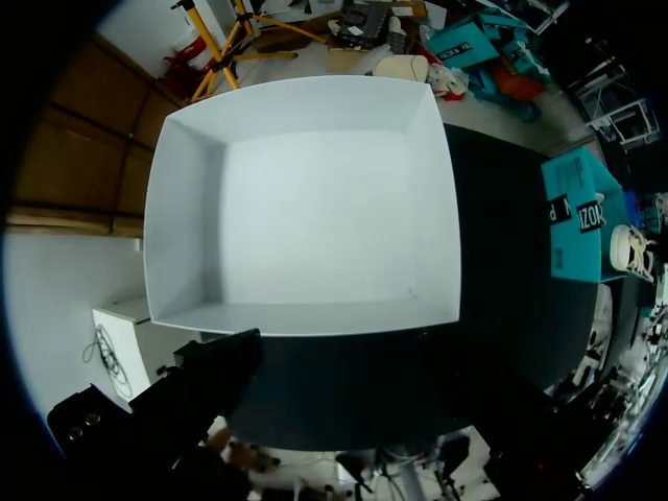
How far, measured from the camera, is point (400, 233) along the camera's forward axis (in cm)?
34.3

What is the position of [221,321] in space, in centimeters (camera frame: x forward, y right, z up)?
(23.5, -14.5, -8.1)

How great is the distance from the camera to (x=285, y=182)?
0.34 metres

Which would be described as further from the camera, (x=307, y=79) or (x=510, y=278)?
(x=510, y=278)

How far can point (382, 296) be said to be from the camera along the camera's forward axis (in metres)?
0.34

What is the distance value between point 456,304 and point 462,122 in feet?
4.80

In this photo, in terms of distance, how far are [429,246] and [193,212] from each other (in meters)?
0.38

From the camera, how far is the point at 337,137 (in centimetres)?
33.8

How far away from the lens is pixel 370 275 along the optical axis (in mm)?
343

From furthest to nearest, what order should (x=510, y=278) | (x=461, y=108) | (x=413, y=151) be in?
(x=461, y=108)
(x=510, y=278)
(x=413, y=151)

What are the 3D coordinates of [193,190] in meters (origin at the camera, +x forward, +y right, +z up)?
(0.305, -0.250, 0.113)

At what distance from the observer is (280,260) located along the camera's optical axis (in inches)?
13.41

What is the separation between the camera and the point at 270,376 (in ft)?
1.13

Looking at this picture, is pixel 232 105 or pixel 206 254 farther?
pixel 206 254

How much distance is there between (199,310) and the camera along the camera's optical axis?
283mm

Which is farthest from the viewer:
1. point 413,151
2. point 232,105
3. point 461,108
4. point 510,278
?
point 461,108

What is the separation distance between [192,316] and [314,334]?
0.593ft

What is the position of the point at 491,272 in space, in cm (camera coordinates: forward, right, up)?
(34.9, 28.7, -3.1)

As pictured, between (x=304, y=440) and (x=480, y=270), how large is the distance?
1.646 ft

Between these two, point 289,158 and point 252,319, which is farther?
point 289,158

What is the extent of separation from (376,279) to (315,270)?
9.6cm

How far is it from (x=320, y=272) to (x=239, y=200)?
184 mm

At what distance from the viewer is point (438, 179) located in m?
0.23
